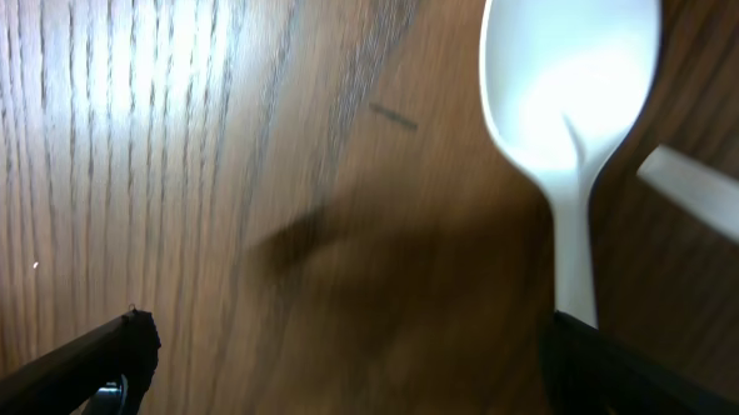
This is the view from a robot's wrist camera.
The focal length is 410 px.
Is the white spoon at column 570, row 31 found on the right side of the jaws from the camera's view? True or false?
true
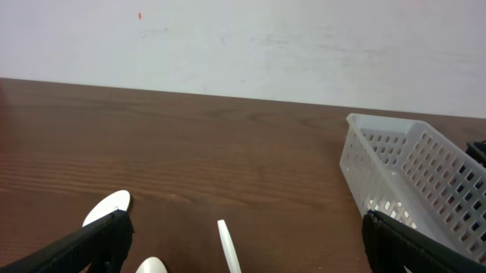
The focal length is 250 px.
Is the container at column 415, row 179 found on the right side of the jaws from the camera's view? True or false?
true
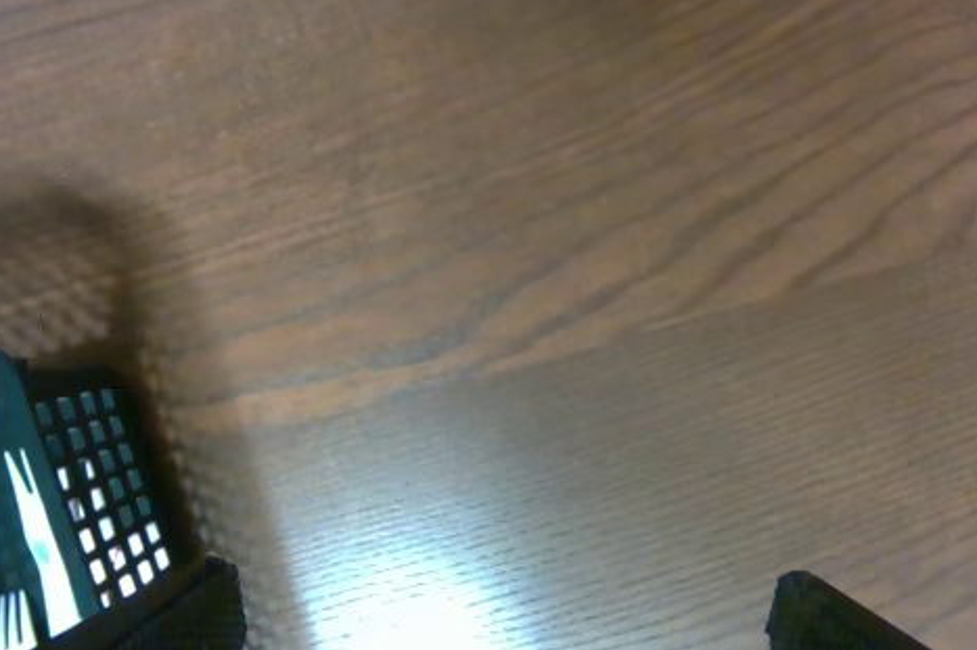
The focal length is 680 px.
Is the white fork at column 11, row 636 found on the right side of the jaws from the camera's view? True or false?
false
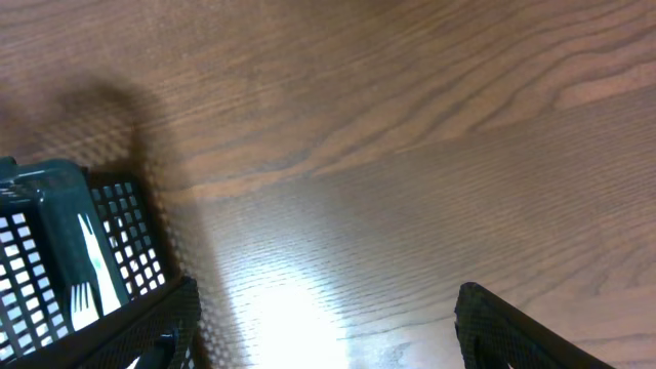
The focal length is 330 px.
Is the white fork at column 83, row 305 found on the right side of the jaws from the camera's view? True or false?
false
